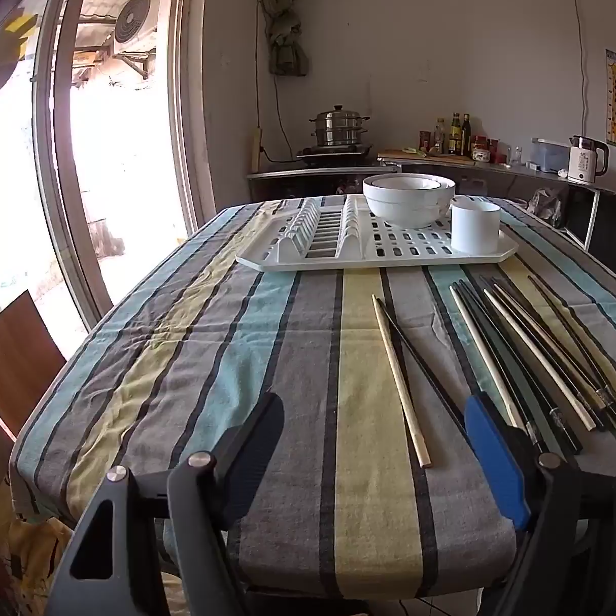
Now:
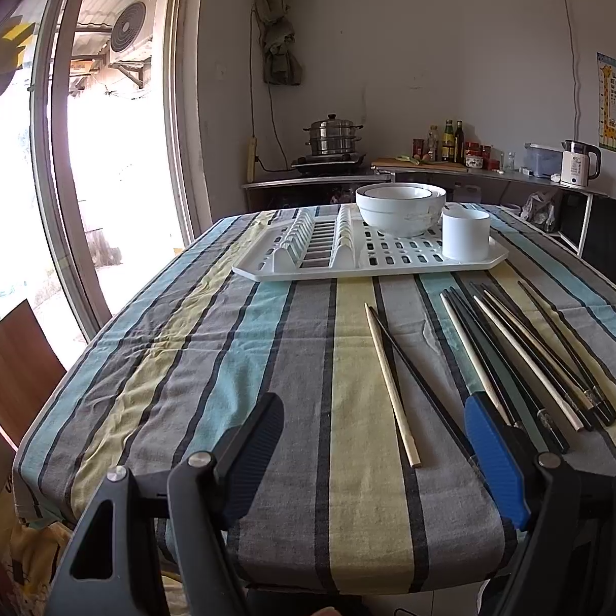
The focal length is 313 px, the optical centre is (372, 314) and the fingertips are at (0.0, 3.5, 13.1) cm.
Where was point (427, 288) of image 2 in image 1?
[436, 281]
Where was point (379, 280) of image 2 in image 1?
[387, 272]
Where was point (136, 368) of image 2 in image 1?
[135, 359]
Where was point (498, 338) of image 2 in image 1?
[509, 334]
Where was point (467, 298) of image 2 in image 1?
[477, 292]
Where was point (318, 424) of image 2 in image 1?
[323, 421]
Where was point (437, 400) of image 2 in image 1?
[447, 396]
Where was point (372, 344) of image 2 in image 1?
[380, 337]
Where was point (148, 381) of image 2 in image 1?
[148, 374]
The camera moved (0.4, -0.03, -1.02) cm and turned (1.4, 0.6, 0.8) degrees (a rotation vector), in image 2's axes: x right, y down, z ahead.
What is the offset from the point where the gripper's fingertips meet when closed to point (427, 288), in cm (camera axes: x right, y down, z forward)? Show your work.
Match in image 1: (436, 281)
Lens distortion: small
Without the rotation = (436, 281) rotated by (-1.4, -0.6, -0.8) degrees = (432, 288)
Shift in x = 432 - 427 = 5 px, too small to triangulate
Depth by eye: about 36.7 cm
Right of the camera: about 6.6 cm
Down from the camera: about -3.0 cm
From the fingertips = (right, down, depth) - fingertips = (6.6, -3.0, 36.7) - (0.0, 3.5, 13.1) = (6.6, -6.5, 23.6) cm
Between the fingers? no
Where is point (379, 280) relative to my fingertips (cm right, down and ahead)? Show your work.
Match in image 1: (387, 272)
Lens distortion: small
Without the rotation = (387, 272) rotated by (-1.4, -0.6, -0.8) degrees = (383, 280)
Shift in x = 383 - 379 = 4 px, too small to triangulate
Depth by eye: about 38.9 cm
Right of the camera = (x - centre x) * depth / focal length = (379 - 372) * 38.9 / 313 = 0.9 cm
Down from the camera = (y - centre y) * depth / focal length = (280 - 314) * 38.9 / 313 = -4.2 cm
From the fingertips = (right, down, depth) - fingertips = (0.9, -4.2, 38.9) - (0.0, 3.5, 13.1) = (0.9, -7.7, 25.8) cm
Between the fingers? no
